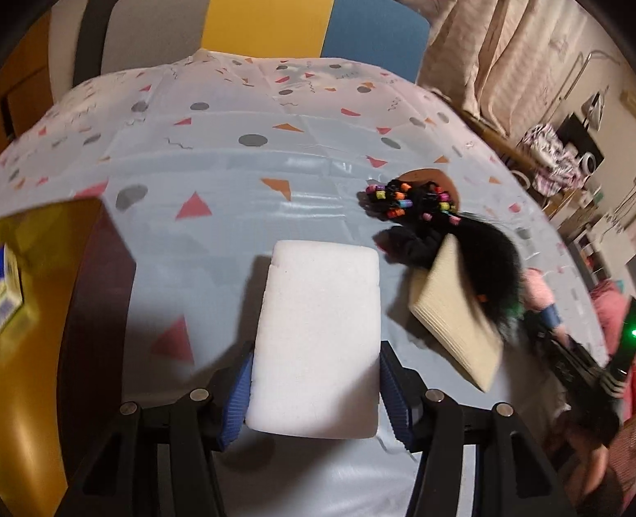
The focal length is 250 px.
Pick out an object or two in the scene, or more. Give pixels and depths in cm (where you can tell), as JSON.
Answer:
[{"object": "beige mat", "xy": [452, 320], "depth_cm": 14.6}, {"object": "yellow container", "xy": [42, 288]}, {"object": "patterned tablecloth", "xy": [223, 221], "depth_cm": 16.5}, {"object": "white foam block", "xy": [317, 332], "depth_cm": 10.7}]

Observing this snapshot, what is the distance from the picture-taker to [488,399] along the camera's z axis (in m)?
0.14

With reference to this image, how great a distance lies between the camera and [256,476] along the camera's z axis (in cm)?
8.3

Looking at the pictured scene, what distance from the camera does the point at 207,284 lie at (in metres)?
0.14

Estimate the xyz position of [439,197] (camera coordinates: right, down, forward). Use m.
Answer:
(0.106, -0.055, 0.199)

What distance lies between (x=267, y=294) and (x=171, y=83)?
0.45m

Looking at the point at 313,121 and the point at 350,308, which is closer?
the point at 350,308

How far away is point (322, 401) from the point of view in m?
0.09

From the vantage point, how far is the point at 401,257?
0.20 metres

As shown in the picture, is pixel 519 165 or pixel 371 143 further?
pixel 519 165

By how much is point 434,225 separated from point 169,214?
208mm

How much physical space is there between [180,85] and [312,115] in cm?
24.5

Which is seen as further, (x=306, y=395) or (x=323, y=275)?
(x=323, y=275)

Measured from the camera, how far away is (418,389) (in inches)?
3.04

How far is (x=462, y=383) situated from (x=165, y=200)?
0.26 m

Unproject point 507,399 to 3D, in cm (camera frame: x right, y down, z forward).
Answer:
(16.1, 11.4, 14.1)

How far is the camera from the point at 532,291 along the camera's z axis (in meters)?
0.18

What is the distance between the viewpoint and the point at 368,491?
0.09 metres
